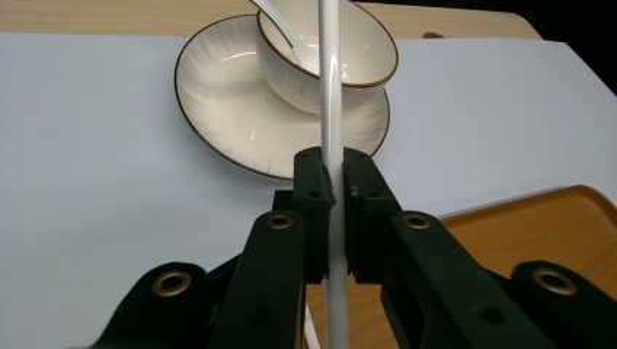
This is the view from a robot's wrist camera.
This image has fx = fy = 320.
Prompt: Please report the distance between the lens and the spot at pixel x=264, y=23.
a) 120 millimeters
b) 331 millimeters
c) 168 millimeters
d) 236 millimeters
Response: d) 236 millimeters

Prompt: Please report the distance between the lens and the spot at pixel x=437, y=90.
a) 172 millimeters
b) 358 millimeters
Response: b) 358 millimeters

Prompt: Please report the distance between the lens and the spot at pixel x=300, y=214.
a) 80 millimeters
b) 164 millimeters
Response: a) 80 millimeters

Prompt: Please report the distance between the lens and the spot at pixel x=232, y=227.
a) 225 millimeters
b) 139 millimeters
c) 363 millimeters
Response: a) 225 millimeters

Prompt: Please report the distance between the lens and the spot at pixel x=403, y=156.
a) 295 millimeters
b) 81 millimeters
c) 155 millimeters
d) 563 millimeters
Response: a) 295 millimeters

Prompt: Please report the distance between the lens and the spot at pixel x=517, y=213.
a) 297 millimeters
b) 542 millimeters
Response: a) 297 millimeters

Prompt: Depth reading at the spot at pixel x=173, y=122?
a) 150 millimeters
b) 254 millimeters
Response: b) 254 millimeters

Prompt: how far is the spot at pixel x=264, y=23 from the spot at pixel x=300, y=214 in real life
a) 442 millimeters
b) 201 millimeters
Response: b) 201 millimeters

